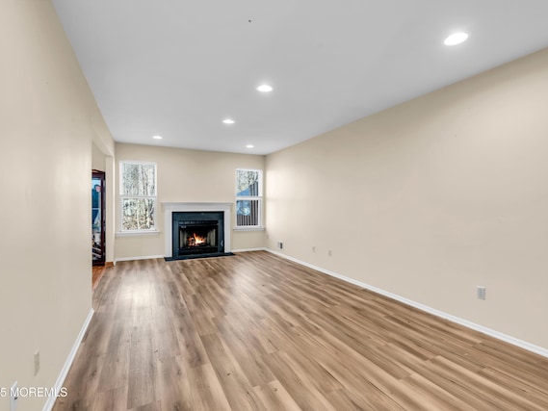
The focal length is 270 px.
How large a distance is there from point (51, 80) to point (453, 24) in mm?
2821

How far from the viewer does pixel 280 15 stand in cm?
191

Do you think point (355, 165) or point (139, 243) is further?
point (139, 243)

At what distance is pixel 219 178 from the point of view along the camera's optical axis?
682cm

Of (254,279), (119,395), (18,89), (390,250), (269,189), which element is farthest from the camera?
(269,189)

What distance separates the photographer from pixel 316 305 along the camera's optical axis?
336 centimetres

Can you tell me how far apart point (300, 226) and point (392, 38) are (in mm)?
4057

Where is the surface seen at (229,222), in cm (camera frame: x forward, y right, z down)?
(688, -112, 44)

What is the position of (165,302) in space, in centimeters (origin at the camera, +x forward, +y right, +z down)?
(348, -139, 124)

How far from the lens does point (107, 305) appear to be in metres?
3.39

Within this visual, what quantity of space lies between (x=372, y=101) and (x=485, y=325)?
2.81 metres

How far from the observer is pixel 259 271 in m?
4.99

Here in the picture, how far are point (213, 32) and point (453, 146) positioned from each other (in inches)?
105

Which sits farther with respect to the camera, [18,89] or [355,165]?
[355,165]

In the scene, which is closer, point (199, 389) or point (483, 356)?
point (199, 389)

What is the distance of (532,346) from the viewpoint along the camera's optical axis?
2326 millimetres

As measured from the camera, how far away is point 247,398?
1.76 meters

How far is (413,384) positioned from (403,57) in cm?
267

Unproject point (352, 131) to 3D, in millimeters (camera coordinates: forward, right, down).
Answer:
(4389, 1280, -1212)

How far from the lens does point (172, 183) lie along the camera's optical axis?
6.37 meters

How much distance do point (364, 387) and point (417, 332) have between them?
112cm

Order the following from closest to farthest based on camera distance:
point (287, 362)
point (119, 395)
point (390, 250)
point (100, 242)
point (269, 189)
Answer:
1. point (119, 395)
2. point (287, 362)
3. point (390, 250)
4. point (100, 242)
5. point (269, 189)

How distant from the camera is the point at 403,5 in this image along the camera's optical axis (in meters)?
1.79
